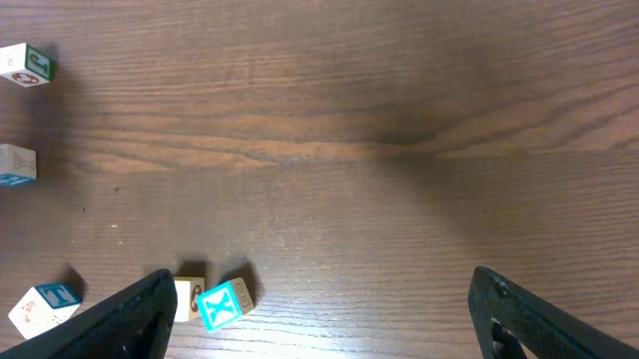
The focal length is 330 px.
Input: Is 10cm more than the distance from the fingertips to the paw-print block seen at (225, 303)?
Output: nope
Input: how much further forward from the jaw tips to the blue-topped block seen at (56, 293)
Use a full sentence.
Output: Along the gripper's pointing direction, the blue-topped block seen at (56, 293) lies ahead of the fingertips by 14cm.
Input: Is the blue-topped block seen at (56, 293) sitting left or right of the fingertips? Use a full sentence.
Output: To center on the blue-topped block seen at (56, 293), the arm must translate left.
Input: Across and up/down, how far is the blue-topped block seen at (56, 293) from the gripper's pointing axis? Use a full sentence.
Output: In gripper coordinates, pointing the fingers straight at the blue-topped block seen at (56, 293) calls for a shift of 23cm to the left and 14cm down.
